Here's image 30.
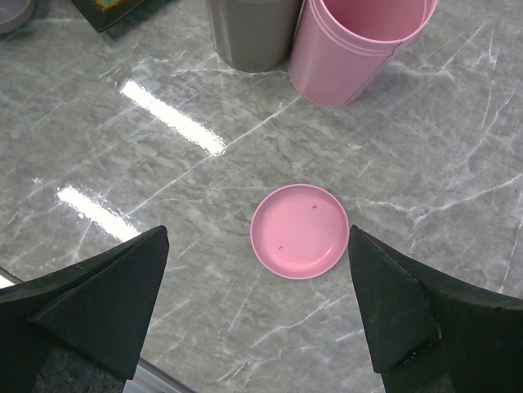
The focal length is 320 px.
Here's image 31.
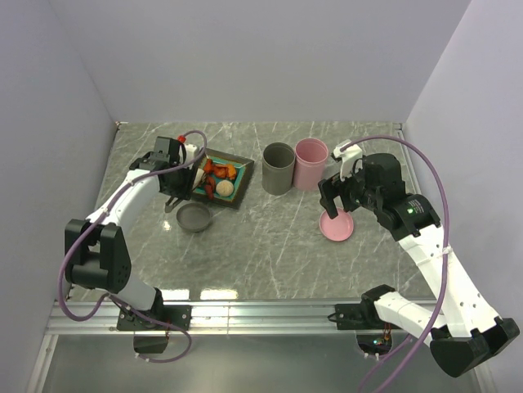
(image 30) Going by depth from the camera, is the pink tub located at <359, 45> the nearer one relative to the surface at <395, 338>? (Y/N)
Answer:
N
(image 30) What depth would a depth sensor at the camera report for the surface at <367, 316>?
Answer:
Roughly 11.9 cm from the viewpoint.
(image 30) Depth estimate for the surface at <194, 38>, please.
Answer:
I'd say 40.1 cm.
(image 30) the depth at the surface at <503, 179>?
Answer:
41.9 cm.
